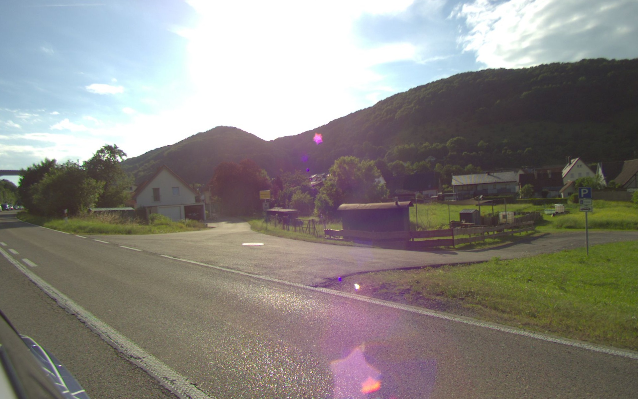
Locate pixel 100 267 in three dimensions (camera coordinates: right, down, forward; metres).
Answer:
(-4.93, 1.55, 7.64)

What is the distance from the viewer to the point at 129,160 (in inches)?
1457

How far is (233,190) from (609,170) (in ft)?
280

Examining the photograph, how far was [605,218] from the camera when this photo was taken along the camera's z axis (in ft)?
99.5

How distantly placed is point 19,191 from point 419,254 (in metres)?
65.0

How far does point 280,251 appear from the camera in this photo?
10.9m

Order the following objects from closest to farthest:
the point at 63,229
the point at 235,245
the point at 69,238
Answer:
1. the point at 235,245
2. the point at 69,238
3. the point at 63,229

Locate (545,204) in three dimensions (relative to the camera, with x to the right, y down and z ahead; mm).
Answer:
(46082, 1152, 65949)

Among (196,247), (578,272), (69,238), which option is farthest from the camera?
(69,238)

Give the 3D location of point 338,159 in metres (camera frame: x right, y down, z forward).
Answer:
(3.36, -5.15, 45.19)

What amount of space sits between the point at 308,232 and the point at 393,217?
26.7 ft

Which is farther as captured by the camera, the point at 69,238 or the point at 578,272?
the point at 69,238

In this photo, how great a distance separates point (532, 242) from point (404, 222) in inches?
366

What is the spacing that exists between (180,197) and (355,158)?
27.7 metres

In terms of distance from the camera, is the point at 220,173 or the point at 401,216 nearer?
the point at 401,216

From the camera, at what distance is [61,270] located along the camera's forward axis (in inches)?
290

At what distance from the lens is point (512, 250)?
15397mm

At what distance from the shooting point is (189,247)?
1166 cm

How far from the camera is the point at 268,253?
10.4 m

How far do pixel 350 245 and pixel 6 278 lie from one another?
10.7 metres

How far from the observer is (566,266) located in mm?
8925

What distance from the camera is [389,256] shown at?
10.9 m

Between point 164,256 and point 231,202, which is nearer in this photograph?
point 164,256
